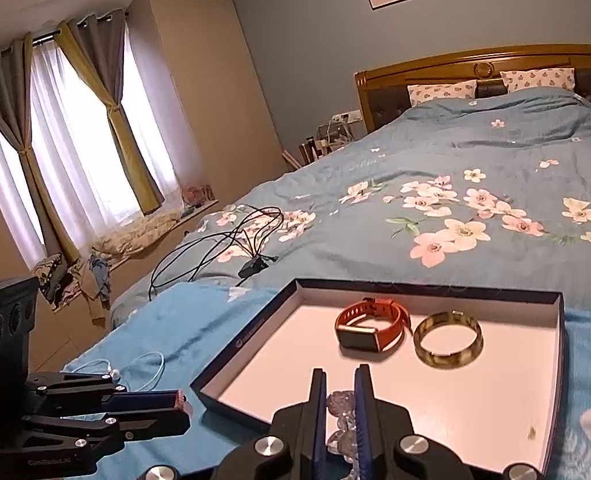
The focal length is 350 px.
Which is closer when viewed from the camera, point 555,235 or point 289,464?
point 289,464

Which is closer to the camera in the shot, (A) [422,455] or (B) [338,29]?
(A) [422,455]

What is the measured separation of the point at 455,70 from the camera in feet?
6.038

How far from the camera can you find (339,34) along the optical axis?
2287 mm

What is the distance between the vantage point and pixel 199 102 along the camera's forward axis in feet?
8.359

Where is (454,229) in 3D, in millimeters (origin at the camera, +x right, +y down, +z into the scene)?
(277, -25, 575)

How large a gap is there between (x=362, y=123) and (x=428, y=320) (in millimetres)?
2450

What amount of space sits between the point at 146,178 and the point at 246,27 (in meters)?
1.563

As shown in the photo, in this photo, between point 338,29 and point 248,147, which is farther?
point 248,147

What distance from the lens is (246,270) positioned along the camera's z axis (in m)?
0.827

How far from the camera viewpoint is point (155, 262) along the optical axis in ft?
7.386

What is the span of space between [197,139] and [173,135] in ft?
0.867

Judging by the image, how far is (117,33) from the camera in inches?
86.73

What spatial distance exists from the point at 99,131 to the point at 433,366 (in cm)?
279.2

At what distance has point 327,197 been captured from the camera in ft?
3.629

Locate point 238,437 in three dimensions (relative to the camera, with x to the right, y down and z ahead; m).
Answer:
(-0.053, 0.166, 0.265)

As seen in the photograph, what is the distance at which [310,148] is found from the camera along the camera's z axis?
262.3 centimetres
